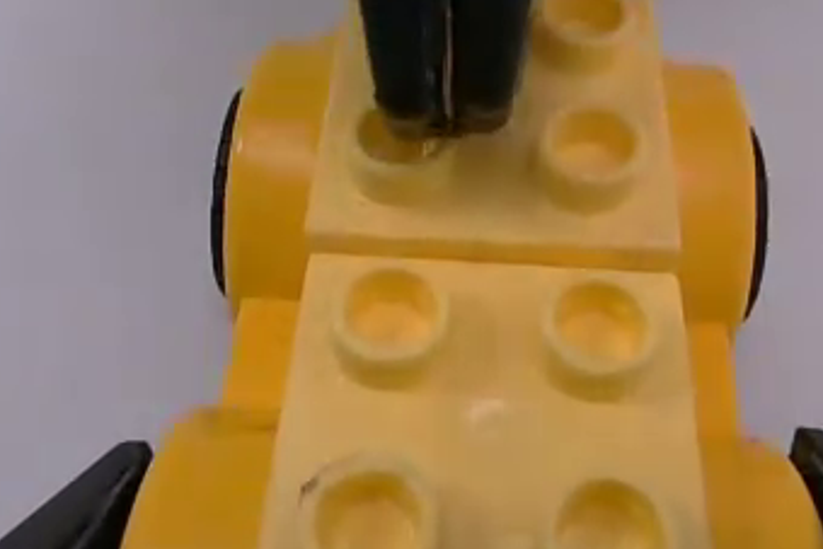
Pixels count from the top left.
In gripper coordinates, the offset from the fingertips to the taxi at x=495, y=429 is 0.001 m to the right, 0.024 m up and 0.017 m back.
